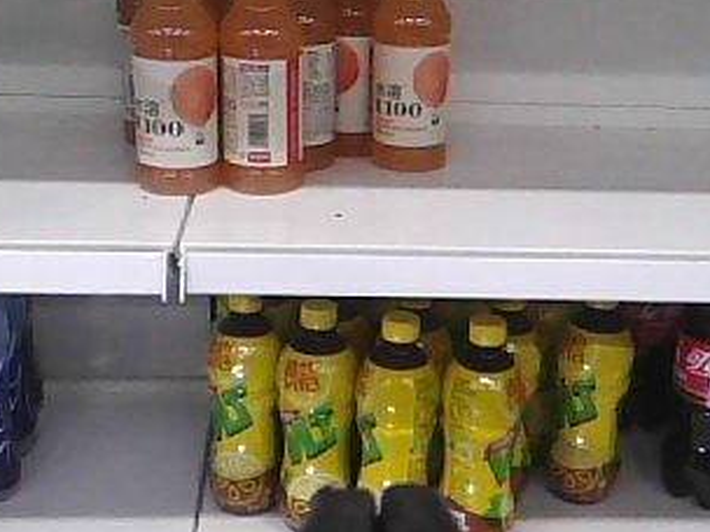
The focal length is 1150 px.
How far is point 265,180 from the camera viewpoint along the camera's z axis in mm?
897

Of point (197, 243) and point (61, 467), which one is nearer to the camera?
point (197, 243)

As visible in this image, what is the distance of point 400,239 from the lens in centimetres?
82.4

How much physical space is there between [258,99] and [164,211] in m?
0.110

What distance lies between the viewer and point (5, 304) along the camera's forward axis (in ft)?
3.376

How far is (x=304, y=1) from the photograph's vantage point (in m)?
0.903

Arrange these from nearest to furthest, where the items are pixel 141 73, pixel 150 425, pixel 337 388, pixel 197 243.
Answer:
pixel 197 243, pixel 141 73, pixel 337 388, pixel 150 425

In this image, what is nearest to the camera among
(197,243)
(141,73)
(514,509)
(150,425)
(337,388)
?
(197,243)

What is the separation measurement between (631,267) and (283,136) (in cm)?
28.1

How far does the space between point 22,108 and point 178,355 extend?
11.97 inches

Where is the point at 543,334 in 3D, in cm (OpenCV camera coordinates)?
(16.6, 6.1, 102.0)

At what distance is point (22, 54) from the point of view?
1089 mm

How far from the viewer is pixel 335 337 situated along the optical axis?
3.074 feet

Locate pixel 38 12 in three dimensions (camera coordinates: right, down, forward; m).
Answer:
(-0.291, -0.234, 1.079)

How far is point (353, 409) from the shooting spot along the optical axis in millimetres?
962

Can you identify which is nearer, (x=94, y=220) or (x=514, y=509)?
(x=94, y=220)

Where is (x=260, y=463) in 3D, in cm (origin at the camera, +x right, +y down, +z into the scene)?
(-8.2, 17.2, 100.1)

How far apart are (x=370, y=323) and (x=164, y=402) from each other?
337 mm

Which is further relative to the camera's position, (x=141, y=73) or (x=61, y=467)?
(x=61, y=467)

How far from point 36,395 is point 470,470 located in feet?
1.541

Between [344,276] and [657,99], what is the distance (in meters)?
0.471

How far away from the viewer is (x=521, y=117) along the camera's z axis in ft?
3.679

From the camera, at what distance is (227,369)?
0.966 metres
